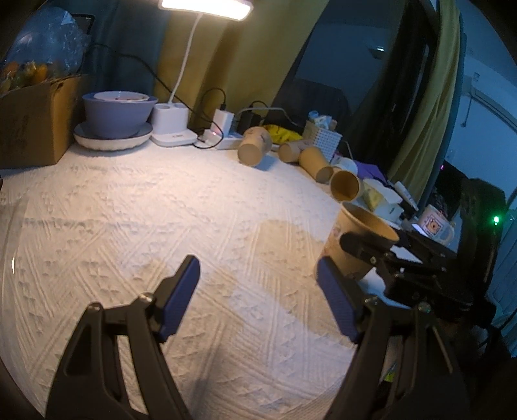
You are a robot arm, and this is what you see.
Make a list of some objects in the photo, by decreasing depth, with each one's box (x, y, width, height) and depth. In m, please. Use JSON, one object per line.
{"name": "white woven basket", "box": [302, 121, 40, 41], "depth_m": 0.571}
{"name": "yellow plastic package", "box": [264, 124, 39, 20], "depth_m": 0.524}
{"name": "white power strip", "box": [195, 129, 48, 21], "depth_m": 0.448}
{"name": "white power adapter", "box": [210, 109, 24, 28], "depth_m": 0.424}
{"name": "white plate", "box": [93, 91, 57, 11], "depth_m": 0.292}
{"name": "blue bowl", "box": [83, 93, 75, 46], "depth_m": 0.241}

